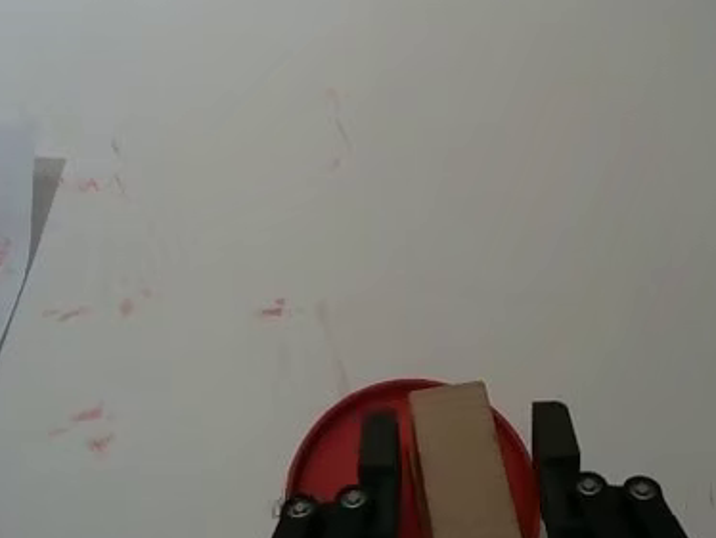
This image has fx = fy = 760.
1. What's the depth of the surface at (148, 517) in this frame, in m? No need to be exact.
Roughly 0.20 m.
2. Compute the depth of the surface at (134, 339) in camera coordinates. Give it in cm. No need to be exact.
23 cm from the camera.
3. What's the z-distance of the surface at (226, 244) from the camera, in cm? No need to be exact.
That's 25 cm.
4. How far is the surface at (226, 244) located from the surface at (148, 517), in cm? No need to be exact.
Around 9 cm, point to point.
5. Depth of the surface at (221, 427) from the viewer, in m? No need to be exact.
0.21 m from the camera.
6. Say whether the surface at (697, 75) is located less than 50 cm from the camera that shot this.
Yes.
